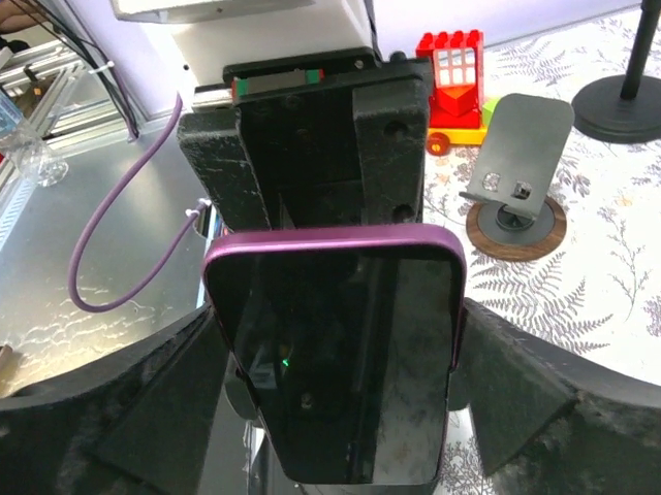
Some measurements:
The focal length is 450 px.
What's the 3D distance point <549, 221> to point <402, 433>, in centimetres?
~34.1 centimetres

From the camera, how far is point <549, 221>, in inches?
Its depth is about 16.5 inches.

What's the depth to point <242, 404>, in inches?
Depth: 5.8 inches.

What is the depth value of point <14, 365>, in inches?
It's about 19.7 inches away.

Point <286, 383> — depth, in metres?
About 0.139 metres from the camera.

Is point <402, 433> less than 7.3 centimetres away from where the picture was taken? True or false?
false

